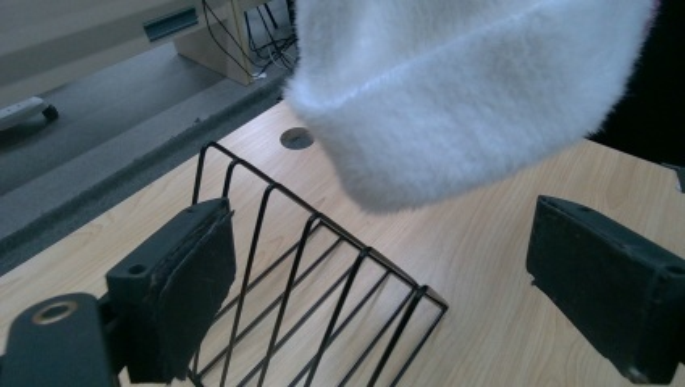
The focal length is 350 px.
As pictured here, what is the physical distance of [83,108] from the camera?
4.987 feet

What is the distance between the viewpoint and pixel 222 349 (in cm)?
30.3

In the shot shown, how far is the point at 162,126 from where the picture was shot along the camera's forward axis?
1443 millimetres

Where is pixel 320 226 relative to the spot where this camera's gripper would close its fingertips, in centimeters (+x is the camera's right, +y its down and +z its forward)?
(-3.4, 2.9, 27.7)

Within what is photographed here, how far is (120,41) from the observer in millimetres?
1162

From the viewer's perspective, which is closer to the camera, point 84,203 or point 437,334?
point 437,334

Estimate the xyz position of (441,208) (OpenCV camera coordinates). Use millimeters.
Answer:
(115, 17, 409)

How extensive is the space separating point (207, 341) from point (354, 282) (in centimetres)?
14.3

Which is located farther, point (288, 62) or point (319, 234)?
point (288, 62)

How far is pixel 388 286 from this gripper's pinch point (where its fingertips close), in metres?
0.247

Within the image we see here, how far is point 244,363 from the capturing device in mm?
295

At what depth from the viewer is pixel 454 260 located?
14.29 inches

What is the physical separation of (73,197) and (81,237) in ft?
3.344

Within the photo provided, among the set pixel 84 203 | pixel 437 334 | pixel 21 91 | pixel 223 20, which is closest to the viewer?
pixel 437 334

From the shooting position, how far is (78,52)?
1.081 meters

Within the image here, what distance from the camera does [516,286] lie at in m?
0.343

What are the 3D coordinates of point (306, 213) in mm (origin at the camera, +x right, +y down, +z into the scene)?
(-42, 23, 405)

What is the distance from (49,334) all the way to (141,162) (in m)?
1.444

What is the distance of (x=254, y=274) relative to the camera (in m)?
0.352

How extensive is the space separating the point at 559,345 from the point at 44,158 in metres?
1.674

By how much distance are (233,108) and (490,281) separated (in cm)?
141.4

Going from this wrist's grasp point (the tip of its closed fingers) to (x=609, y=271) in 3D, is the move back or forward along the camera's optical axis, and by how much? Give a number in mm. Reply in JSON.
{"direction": "back", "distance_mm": 43}

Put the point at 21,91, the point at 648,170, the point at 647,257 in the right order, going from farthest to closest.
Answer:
the point at 21,91
the point at 648,170
the point at 647,257

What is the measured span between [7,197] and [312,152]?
1.306m

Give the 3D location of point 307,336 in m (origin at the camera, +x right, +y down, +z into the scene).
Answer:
(-0.031, 0.127, 0.311)

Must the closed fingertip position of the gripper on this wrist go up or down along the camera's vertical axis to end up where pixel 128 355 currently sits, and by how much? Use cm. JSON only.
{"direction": "down", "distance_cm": 2.3}
